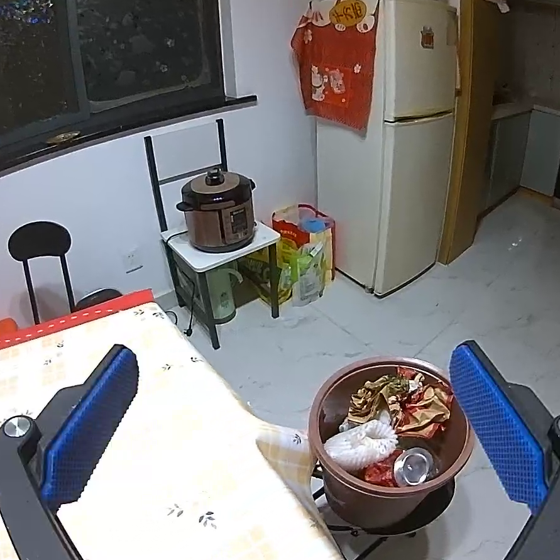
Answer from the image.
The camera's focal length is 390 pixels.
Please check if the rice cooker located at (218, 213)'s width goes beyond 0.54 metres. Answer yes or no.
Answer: no
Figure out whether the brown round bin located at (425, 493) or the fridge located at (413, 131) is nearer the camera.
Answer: the brown round bin
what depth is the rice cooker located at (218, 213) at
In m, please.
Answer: 1.353 metres
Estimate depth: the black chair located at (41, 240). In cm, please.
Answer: 102.1 centimetres
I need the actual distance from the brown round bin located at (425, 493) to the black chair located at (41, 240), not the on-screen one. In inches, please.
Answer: 46.5 inches
